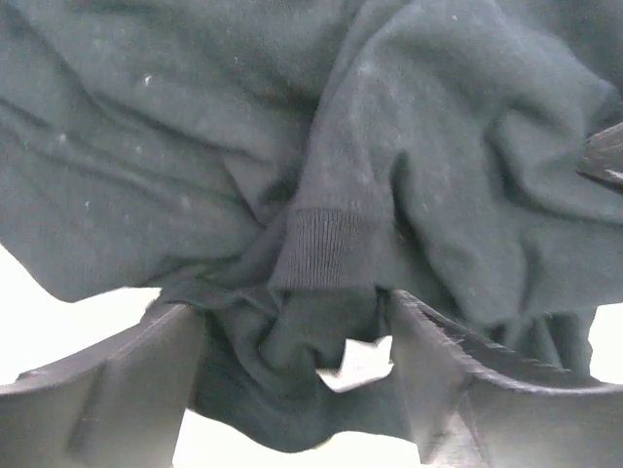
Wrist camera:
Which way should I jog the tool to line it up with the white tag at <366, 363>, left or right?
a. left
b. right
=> b. right
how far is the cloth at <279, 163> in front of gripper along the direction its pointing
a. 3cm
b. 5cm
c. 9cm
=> a. 3cm
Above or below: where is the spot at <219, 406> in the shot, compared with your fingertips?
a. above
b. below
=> b. below
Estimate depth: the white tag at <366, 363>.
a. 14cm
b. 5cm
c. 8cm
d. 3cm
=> a. 14cm
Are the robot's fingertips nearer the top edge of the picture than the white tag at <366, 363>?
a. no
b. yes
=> b. yes
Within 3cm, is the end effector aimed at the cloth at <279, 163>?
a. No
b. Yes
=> a. No
